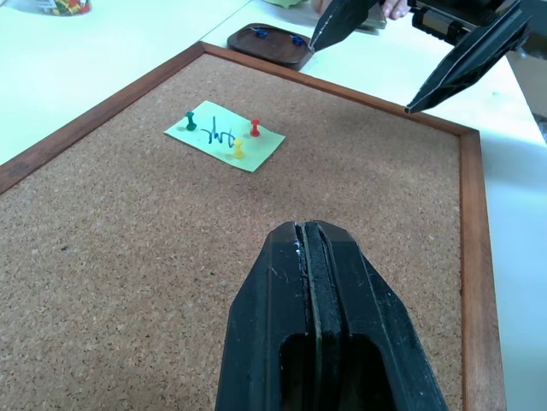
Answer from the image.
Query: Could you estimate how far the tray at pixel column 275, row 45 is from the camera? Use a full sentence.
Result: The distance from the camera to the tray at pixel column 275, row 45 is 364 mm.
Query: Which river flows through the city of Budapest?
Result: The Danube
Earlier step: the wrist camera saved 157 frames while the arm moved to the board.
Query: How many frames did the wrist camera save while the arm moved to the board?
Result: 157 frames
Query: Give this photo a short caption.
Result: A robot gripper reaches over a corkboard with a note pinned to it.
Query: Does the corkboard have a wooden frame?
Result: Yes, it does.
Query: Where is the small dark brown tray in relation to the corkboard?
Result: The small tray is on the table just beyond the far edge of the corkboard.
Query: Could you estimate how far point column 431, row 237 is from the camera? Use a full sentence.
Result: The z-distance from the camera to point column 431, row 237 is 211 mm.
